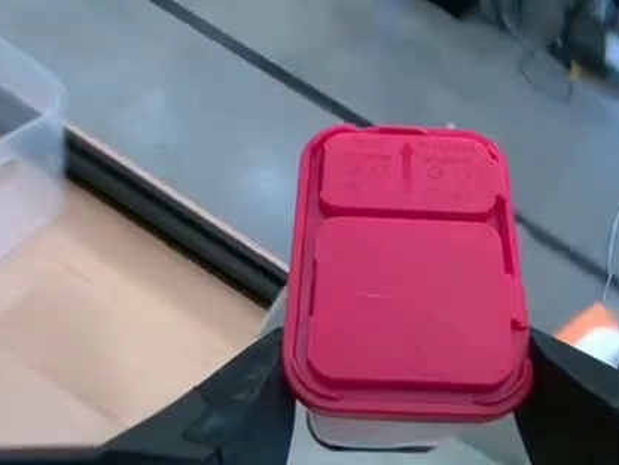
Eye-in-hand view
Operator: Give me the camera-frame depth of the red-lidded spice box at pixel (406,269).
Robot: Along the camera's viewing axis, the red-lidded spice box at pixel (406,269) is 91 millimetres out.
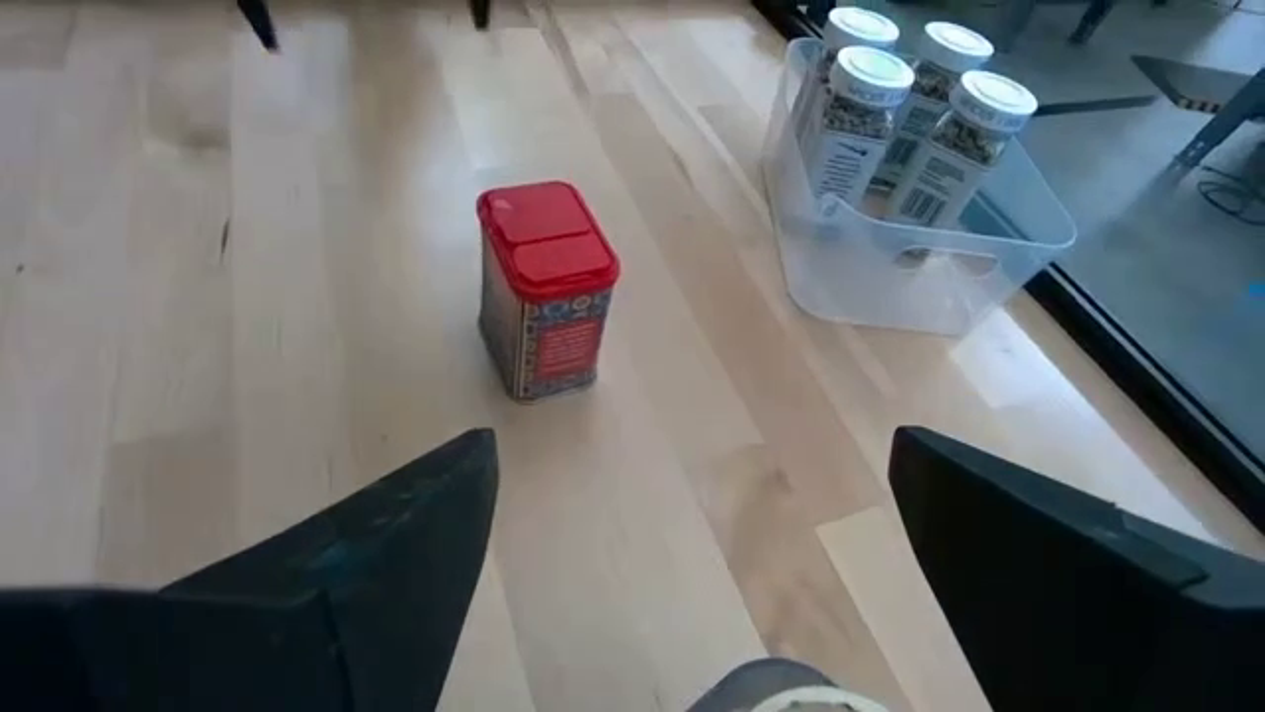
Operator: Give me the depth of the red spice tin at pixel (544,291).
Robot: Along the camera's viewing axis, the red spice tin at pixel (544,291) is 257 millimetres out.
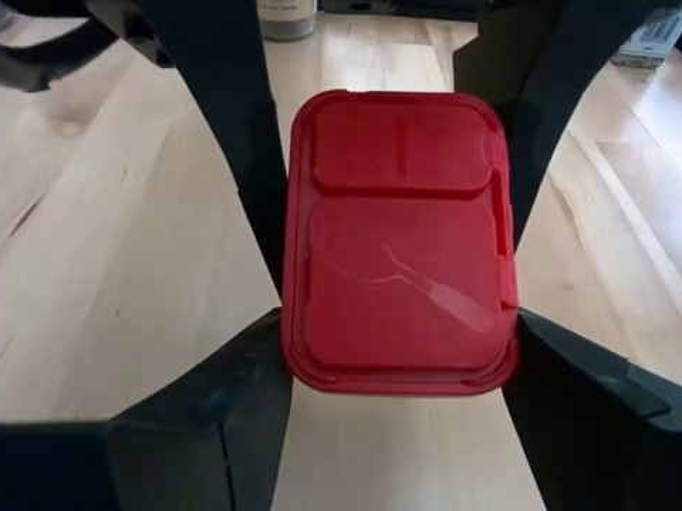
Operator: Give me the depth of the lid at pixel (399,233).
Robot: Along the camera's viewing axis, the lid at pixel (399,233) is 89 millimetres out.
